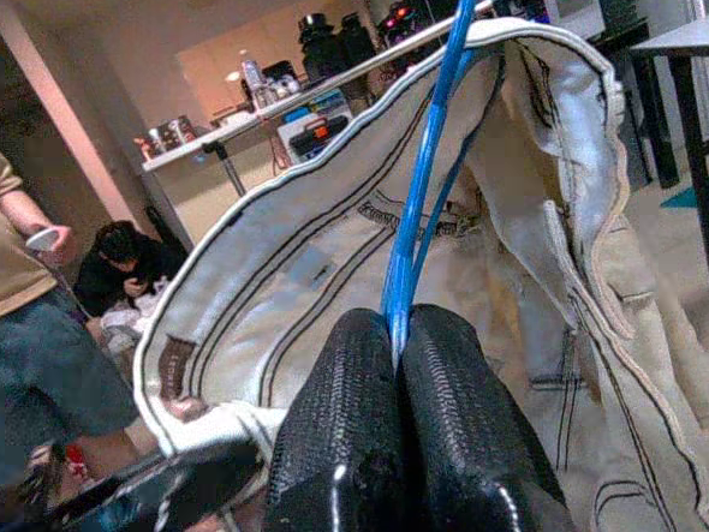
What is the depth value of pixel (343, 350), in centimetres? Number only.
7.4

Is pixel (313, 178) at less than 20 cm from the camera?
Yes

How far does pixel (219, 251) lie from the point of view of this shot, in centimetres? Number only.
13.1

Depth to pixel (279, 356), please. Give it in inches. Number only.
6.2

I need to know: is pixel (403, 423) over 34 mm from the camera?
Yes

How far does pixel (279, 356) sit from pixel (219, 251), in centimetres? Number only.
4.3

